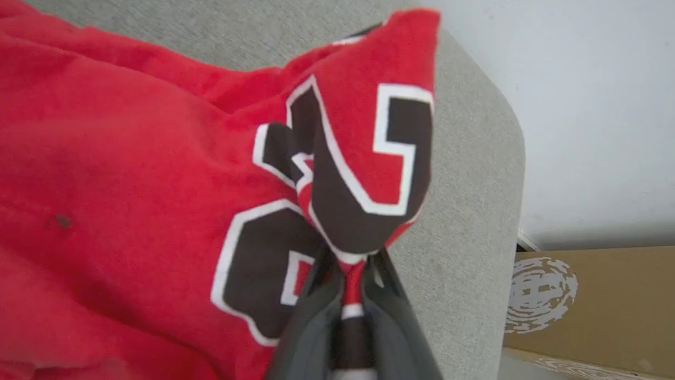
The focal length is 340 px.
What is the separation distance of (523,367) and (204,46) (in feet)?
3.215

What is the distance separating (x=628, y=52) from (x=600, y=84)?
0.058m

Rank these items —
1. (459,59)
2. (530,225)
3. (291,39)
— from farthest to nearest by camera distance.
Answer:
(530,225) > (459,59) > (291,39)

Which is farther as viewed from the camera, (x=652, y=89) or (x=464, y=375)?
(x=652, y=89)

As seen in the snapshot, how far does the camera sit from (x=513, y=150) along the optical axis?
395 millimetres

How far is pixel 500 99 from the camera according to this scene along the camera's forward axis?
0.410 metres

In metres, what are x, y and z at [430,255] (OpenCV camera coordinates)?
(0.072, 0.051, 0.262)

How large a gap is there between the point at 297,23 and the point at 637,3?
393 mm

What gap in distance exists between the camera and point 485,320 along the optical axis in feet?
0.963

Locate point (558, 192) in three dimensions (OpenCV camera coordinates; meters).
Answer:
(0.461, 0.005, 0.689)

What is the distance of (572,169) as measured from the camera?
0.618m

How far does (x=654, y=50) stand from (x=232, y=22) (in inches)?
19.38

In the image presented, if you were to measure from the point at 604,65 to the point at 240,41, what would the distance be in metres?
0.475

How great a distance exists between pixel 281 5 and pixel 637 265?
0.786 m

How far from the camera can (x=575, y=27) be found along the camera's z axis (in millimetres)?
407

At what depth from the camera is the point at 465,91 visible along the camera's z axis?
352mm

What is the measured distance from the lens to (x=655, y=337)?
55.3 centimetres

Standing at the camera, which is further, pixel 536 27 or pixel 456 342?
pixel 536 27

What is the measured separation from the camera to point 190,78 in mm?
153

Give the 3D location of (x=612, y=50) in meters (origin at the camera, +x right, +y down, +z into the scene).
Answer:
(0.348, -0.177, 0.413)

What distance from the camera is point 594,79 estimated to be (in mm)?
455

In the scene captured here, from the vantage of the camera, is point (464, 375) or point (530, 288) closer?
point (464, 375)

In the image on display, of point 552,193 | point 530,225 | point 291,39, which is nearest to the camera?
point 291,39
